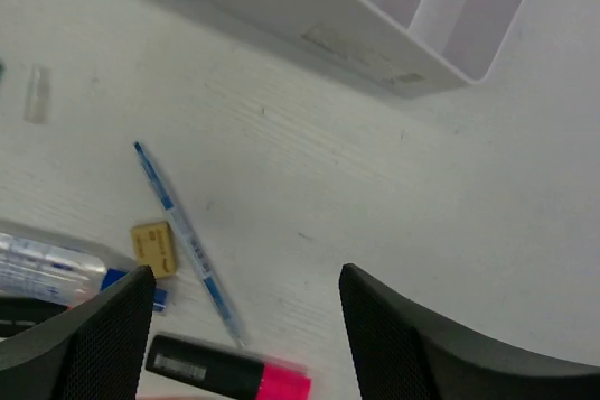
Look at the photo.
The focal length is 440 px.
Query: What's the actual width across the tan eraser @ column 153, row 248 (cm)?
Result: About 2.3 cm
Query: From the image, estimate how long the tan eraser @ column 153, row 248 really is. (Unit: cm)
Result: About 3.3 cm
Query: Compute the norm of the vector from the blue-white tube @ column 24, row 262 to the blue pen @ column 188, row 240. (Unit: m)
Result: About 0.097 m
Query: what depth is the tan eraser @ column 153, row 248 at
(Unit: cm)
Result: About 26.5 cm
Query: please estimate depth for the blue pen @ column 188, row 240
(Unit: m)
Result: About 0.273 m
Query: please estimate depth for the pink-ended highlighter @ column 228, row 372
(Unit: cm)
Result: About 27.5 cm
